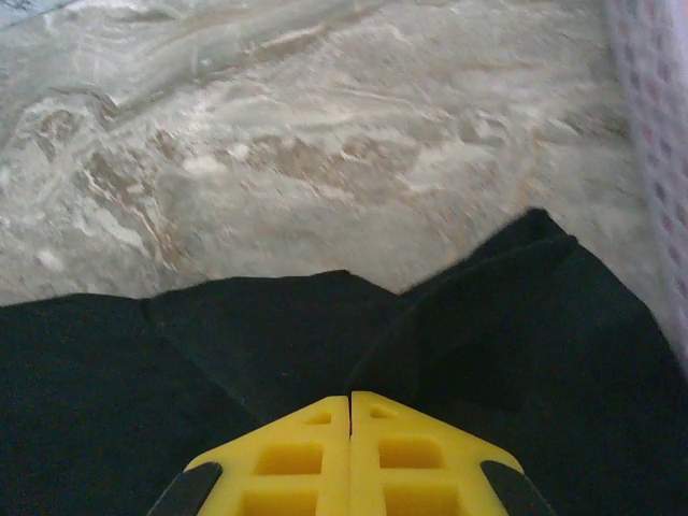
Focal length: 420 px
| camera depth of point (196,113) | 32.1 centimeters |
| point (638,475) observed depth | 18.0 centimeters |
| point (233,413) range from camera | 25.5 centimeters |
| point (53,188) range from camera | 35.7 centimeters |
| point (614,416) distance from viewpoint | 19.0 centimeters |
